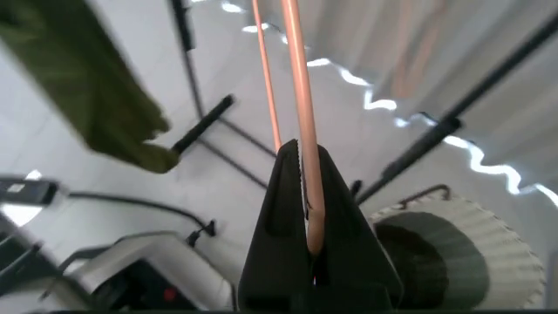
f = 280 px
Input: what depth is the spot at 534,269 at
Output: 0.72 m
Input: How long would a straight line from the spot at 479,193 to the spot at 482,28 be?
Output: 0.74 m
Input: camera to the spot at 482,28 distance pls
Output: 0.92 m
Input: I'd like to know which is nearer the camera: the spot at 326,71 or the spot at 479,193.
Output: the spot at 479,193
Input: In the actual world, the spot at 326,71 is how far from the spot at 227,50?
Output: 0.54 m
